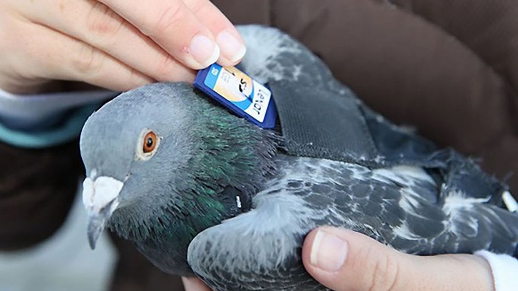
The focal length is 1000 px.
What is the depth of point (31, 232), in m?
0.445
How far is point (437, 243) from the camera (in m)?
0.345
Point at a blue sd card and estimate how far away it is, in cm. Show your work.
Position in the image: (238, 93)
Edges: (200, 70), (276, 117)
Span in the image = √((276 - 200)² + (117 - 70)²) = 89 px
Physical span ≈ 3.0 cm
Distance = focal length · physical span / span in the image = 1000 · 3.0 / 89 = 33.7 cm
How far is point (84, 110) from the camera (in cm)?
41.2
